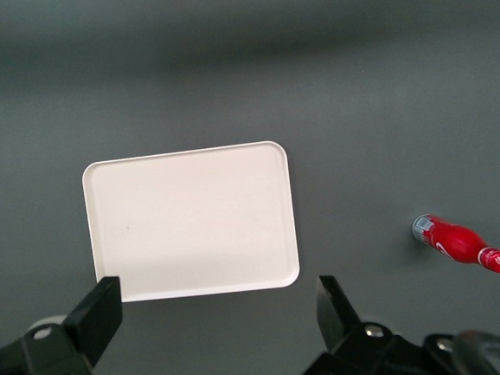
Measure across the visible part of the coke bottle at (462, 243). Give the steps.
Actual span ≈ 5.2 cm
Endpoints: (454, 260), (469, 229)
Span in pixels = √((469 − 454)² + (260 − 229)²) = 34 px
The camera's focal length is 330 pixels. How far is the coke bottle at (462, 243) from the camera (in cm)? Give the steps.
Distance = focal length × actual span / span in pixels = 330 × 5.2 / 34 = 50.5 cm
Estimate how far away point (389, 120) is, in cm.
59.5
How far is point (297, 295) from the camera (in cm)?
61.2
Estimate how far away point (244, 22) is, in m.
0.604
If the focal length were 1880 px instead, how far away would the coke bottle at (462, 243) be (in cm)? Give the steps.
Distance = focal length × actual span / span in pixels = 1880 × 5.2 / 34 = 287.5 cm
